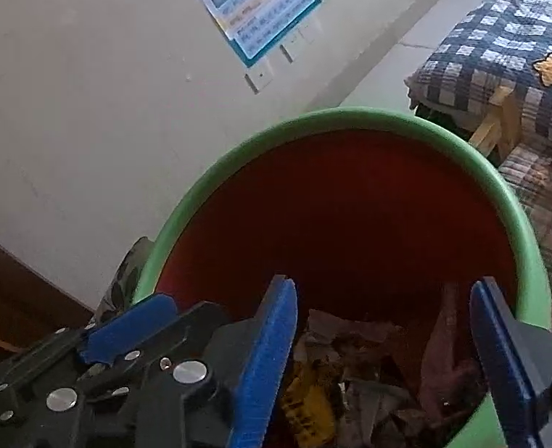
Question: Figure out whether pixel <75, 151> or pixel <371, 370> is nearer the camera.
[a] pixel <371, 370> [b] pixel <75, 151>
Answer: [a]

Question: Could you check if pixel <522, 71> is closer to the camera than 5 ft?
[a] No [b] Yes
Answer: [b]

Question: Camera-to-pixel <102, 152> range?
[a] 19.3 ft [b] 4.3 ft [c] 9.1 ft
Answer: [b]

Question: Compute the depth of pixel <296, 98> in camera coordinates.
[a] 2.6 ft [b] 1.2 ft [c] 5.4 ft [d] 11.2 ft
Answer: [c]

Question: How far back from the lens is pixel <211, 46>?
[a] 2.1 ft [b] 9.6 ft [c] 4.5 ft [d] 1.0 ft
Answer: [c]

